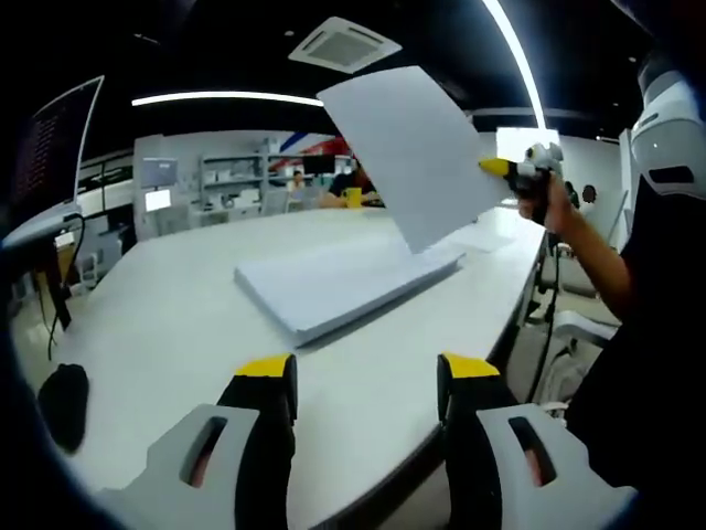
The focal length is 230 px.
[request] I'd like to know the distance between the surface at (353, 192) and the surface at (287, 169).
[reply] 4493 millimeters
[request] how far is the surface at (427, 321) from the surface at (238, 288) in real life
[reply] 245 millimeters
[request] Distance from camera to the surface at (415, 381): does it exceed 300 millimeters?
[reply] no
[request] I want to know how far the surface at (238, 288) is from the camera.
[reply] 287 millimeters
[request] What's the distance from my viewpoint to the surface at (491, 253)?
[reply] 430 millimeters
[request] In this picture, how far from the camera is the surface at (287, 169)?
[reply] 5071 millimeters
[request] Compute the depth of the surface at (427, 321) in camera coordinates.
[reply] 211 millimeters
